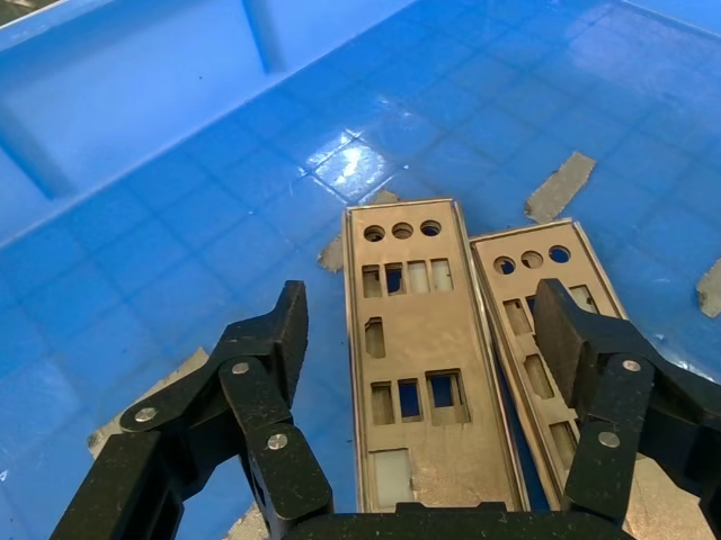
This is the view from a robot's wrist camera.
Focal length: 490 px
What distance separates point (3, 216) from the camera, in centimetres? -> Point (3, 216) has a depth from the camera of 20.8 centimetres.
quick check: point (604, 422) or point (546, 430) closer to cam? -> Of point (604, 422) and point (546, 430), the shallower in depth is point (604, 422).
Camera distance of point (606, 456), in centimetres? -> The camera is separated from point (606, 456) by 8.2 centimetres.
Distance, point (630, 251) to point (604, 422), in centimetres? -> A straight line from point (630, 251) to point (604, 422) would be 11.4 centimetres long.
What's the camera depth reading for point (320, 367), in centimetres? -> Relative to the camera, point (320, 367) sits at a depth of 17.0 centimetres.
